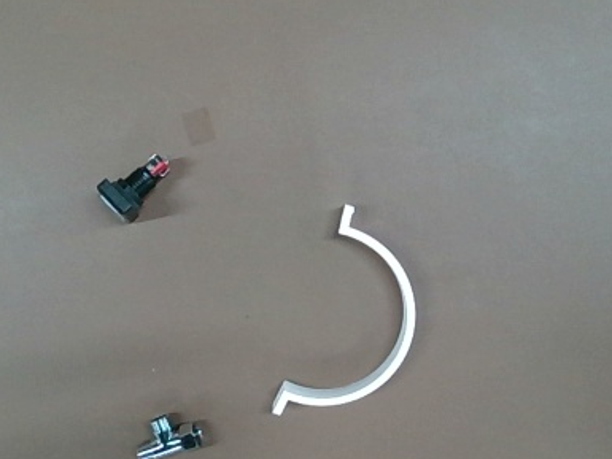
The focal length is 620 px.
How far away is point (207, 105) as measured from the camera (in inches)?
21.48

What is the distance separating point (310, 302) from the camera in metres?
0.55

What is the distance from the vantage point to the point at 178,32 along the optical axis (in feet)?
1.79

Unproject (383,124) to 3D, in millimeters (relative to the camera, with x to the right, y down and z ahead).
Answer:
(66, -89, 546)

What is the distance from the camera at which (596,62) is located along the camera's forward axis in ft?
1.79

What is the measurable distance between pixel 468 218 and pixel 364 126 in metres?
0.12

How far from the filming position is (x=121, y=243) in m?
0.55

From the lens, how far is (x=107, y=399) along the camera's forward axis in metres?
0.55

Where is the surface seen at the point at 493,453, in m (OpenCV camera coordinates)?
(0.169, 0.202, 0.549)

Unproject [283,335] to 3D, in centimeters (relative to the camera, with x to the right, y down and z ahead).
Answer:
(-2.0, 9.6, 54.8)

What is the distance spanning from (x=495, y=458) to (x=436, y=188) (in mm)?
248

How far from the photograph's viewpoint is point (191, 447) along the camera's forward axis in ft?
1.76

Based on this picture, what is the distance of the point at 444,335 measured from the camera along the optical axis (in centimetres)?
54.8

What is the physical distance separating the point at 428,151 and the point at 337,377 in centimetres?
21.4

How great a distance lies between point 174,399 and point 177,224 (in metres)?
0.16

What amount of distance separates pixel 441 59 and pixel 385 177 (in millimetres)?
110

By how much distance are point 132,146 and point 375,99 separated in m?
0.22

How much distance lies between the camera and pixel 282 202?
21.52 inches
